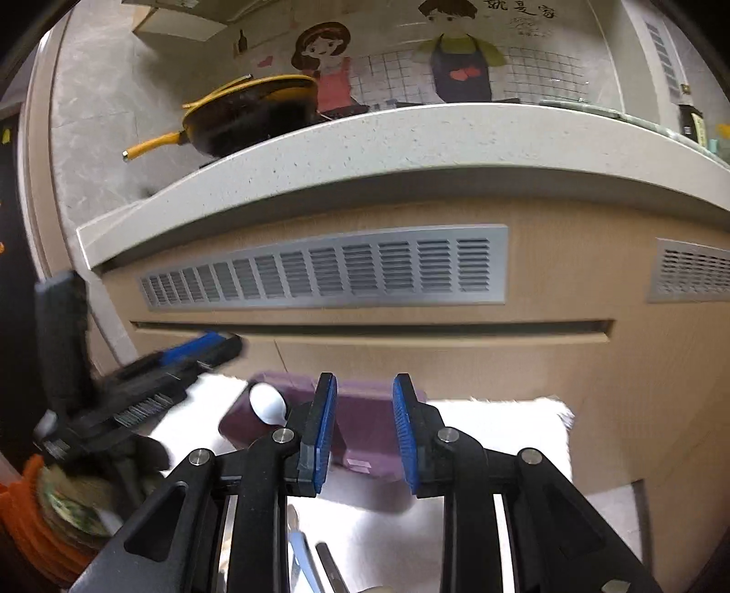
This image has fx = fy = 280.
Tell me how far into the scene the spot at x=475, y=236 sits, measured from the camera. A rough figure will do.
Approximately 0.24 m
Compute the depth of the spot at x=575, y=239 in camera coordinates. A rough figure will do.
Approximately 0.21 m
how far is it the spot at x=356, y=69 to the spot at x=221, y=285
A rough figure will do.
Approximately 0.72 m
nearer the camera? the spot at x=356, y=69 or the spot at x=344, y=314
The spot at x=344, y=314
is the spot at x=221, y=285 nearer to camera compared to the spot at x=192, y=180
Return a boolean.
False
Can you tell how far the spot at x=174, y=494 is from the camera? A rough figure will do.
Approximately 0.05 m
